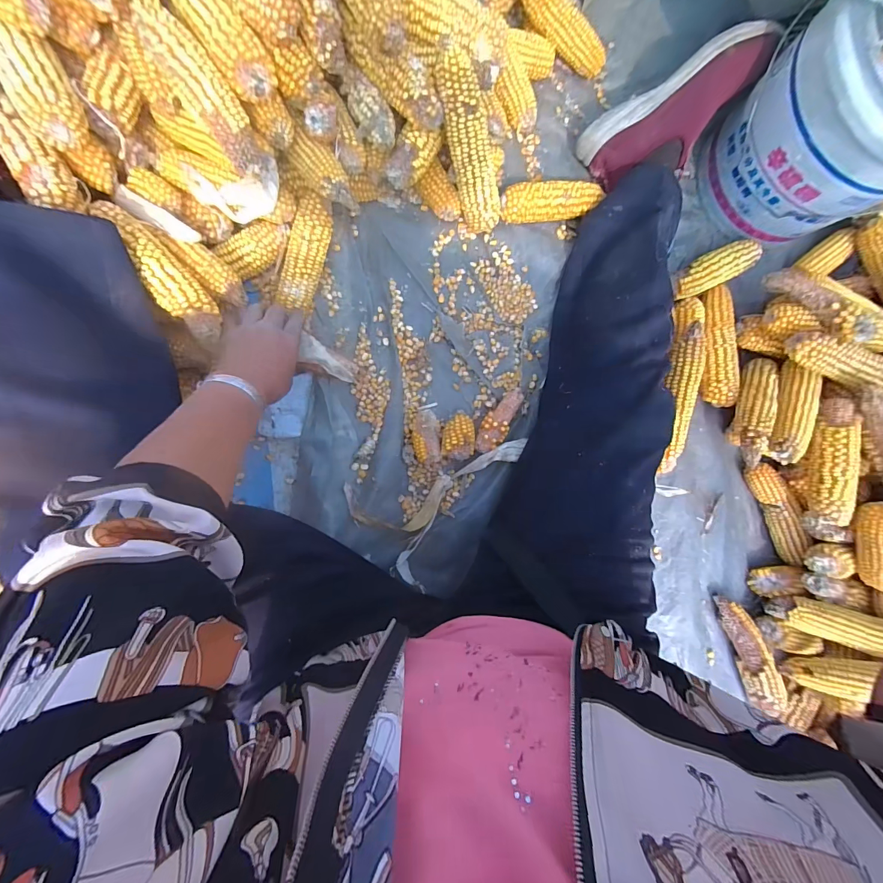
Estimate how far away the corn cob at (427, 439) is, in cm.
55.2
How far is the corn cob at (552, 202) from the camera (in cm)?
56.4
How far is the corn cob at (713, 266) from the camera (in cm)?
59.8
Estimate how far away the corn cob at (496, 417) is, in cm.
56.3
